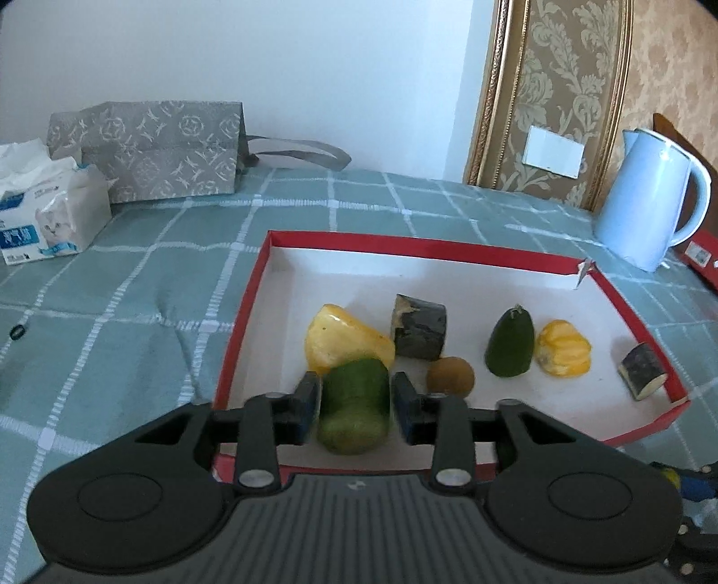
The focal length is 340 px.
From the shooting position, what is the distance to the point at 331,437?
13.4 centimetres

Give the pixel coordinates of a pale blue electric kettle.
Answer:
(650,198)

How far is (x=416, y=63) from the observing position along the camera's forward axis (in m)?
0.561

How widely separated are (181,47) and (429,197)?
0.583 metres

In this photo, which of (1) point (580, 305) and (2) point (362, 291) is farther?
(1) point (580, 305)

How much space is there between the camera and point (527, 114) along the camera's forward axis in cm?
55.7

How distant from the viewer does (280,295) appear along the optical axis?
24.1 cm

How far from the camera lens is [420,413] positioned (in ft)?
0.328

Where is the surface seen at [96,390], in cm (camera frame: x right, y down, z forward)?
(-15.6, 5.5, 15.2)

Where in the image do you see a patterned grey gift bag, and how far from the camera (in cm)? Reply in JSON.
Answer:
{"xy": [148, 152], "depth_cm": 33.1}

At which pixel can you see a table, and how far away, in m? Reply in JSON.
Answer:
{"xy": [134, 278], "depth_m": 0.240}

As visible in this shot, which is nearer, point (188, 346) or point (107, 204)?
point (188, 346)

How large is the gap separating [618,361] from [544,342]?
0.099m

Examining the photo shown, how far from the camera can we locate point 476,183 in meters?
0.632

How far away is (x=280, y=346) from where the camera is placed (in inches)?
8.01

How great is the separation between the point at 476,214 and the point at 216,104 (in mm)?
375

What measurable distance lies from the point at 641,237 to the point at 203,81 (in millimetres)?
865

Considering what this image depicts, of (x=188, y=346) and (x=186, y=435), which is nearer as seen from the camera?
(x=186, y=435)

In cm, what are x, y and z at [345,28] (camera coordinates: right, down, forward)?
(-2.1, -53.3, 50.2)

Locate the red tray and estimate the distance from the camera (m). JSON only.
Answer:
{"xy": [237, 332], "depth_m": 0.172}

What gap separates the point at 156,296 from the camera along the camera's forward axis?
0.226 metres

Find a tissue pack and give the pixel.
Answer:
[49,216]
